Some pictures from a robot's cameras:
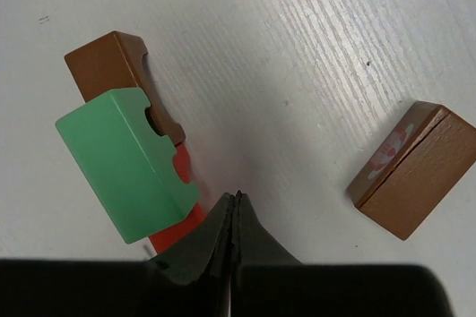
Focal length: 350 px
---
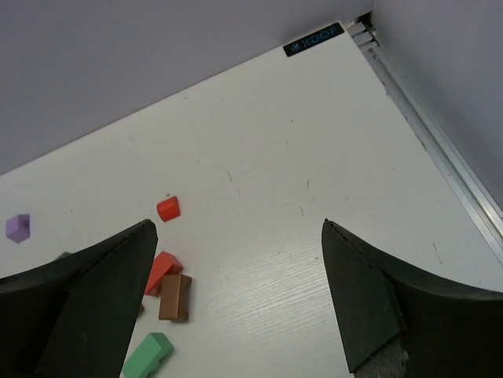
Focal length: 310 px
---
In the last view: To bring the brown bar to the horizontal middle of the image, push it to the right.
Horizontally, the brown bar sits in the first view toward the left.
